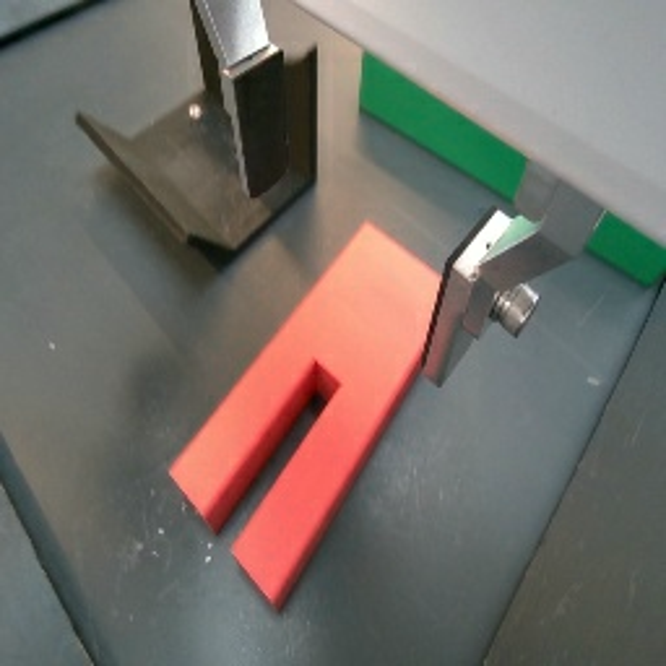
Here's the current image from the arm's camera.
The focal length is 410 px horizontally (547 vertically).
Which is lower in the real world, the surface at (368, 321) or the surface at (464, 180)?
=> the surface at (464, 180)
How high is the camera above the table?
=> 19.9 centimeters
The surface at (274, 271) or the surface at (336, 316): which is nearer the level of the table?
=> the surface at (274, 271)
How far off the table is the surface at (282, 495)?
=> 2.4 centimeters
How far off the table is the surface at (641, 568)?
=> 3.7 centimeters
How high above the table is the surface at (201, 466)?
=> 2.4 centimeters
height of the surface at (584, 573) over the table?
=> 2.4 centimeters
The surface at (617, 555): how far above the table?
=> 3.1 centimeters
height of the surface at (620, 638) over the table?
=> 3.8 centimeters
